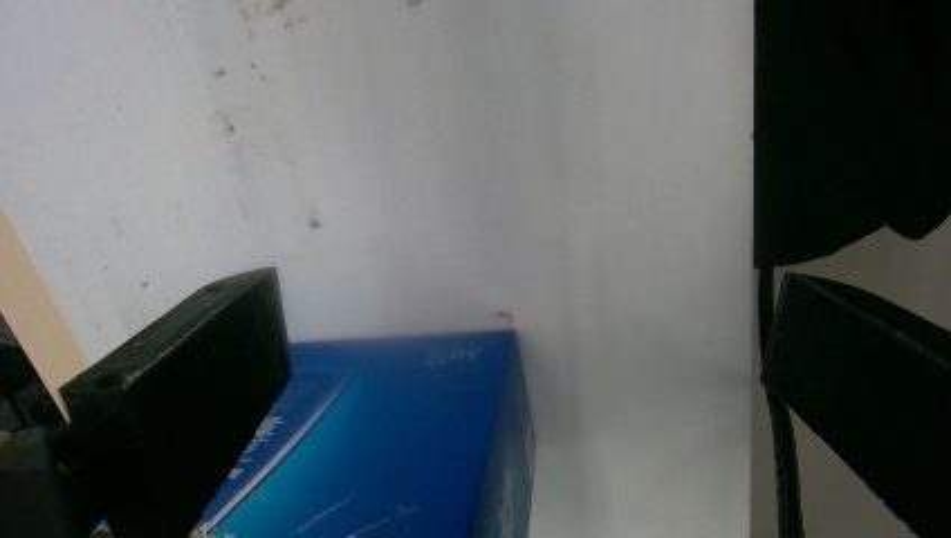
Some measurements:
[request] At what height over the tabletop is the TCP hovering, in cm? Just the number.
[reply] 16.9
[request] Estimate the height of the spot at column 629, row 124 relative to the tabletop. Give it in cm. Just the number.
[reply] 0.0
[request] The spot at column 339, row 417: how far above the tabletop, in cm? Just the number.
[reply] 8.4
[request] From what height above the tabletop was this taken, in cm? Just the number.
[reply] 27.1
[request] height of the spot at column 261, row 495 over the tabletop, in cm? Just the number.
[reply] 13.7
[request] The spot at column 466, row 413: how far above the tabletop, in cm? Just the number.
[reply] 8.1
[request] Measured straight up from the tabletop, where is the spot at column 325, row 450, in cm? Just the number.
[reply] 10.9
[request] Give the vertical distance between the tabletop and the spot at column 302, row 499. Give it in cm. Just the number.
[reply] 13.8
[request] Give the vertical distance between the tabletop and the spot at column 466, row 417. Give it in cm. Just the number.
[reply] 8.5
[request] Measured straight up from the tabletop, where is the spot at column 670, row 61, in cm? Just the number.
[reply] 0.0
